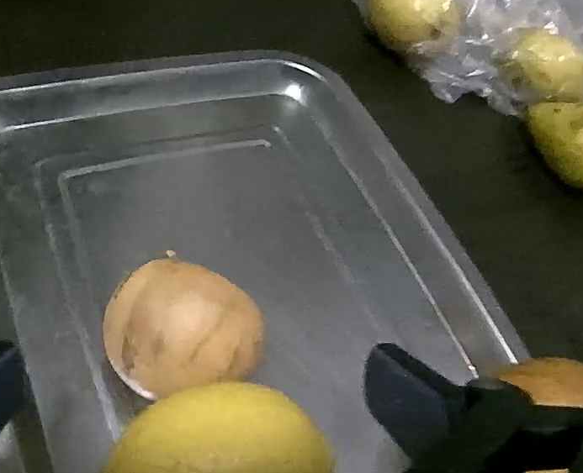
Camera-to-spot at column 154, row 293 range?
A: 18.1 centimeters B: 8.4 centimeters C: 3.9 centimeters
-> A
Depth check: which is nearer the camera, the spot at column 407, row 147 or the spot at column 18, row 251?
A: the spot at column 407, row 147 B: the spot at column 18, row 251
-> B
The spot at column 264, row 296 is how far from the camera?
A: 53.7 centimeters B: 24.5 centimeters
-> B
